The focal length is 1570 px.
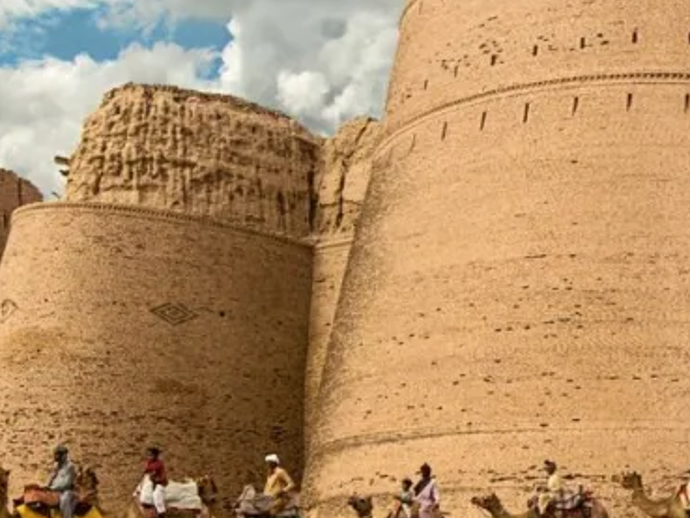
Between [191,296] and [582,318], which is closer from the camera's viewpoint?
[582,318]

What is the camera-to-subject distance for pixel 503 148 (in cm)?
1631

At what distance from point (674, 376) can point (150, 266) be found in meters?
7.96

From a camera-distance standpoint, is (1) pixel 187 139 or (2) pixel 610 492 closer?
(2) pixel 610 492

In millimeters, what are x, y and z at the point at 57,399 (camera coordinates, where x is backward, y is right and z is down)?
(-19348, -3377, 1658)

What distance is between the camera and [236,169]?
2183 centimetres

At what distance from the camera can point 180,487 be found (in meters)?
12.2

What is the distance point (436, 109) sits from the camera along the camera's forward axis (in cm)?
1748

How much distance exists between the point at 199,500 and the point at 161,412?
7314mm

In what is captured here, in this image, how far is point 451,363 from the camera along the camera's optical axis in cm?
1564

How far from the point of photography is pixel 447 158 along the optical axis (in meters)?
16.9

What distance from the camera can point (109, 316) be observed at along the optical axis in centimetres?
1973

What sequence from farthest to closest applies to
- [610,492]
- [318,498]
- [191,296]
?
[191,296]
[318,498]
[610,492]

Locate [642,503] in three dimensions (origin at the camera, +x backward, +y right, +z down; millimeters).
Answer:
(-13660, 2602, 2158)

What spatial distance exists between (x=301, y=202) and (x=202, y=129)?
5.63 ft

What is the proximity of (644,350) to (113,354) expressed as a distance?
7423 mm

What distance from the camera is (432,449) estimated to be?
15.4 metres

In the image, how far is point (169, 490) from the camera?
12.2 meters

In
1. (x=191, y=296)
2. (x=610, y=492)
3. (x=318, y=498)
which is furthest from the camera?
(x=191, y=296)

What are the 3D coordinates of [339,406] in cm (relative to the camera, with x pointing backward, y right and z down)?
(-1705, -5, 158)

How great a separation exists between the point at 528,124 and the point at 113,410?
6437 mm

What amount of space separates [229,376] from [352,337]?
11.1 ft
